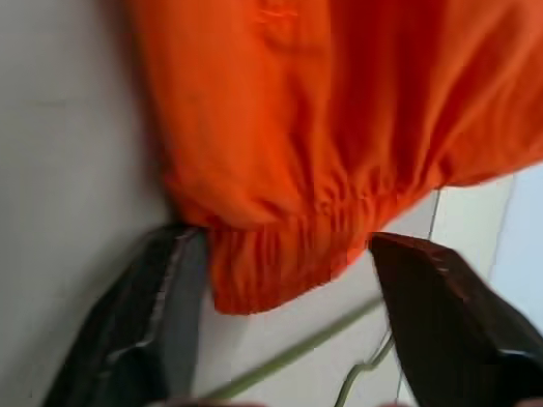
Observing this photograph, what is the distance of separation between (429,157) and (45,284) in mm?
101

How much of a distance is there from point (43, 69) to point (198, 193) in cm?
3.6

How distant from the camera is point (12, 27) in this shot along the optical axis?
0.219 ft

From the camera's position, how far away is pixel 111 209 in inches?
3.35

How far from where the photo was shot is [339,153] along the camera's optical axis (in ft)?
0.354

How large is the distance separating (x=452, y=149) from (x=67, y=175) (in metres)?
0.104

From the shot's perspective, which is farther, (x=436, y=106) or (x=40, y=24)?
(x=436, y=106)

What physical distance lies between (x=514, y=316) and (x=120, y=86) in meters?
0.083

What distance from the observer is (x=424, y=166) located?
116mm

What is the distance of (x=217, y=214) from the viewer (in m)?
0.091

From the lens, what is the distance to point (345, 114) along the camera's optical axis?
106 millimetres

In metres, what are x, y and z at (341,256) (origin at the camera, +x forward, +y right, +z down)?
(0.117, 0.020, 0.015)

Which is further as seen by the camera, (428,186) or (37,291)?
(428,186)

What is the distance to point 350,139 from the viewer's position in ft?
0.352

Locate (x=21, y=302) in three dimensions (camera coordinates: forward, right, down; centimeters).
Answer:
(7.5, -4.7, 1.9)

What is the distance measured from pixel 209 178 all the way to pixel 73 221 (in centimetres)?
2.8

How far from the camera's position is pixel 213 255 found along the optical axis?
101 millimetres

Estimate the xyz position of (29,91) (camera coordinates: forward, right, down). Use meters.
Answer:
(0.070, -0.042, -0.020)

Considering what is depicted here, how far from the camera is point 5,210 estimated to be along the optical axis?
2.76 inches

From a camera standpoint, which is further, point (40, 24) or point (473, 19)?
point (473, 19)

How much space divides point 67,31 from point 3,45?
0.011 m
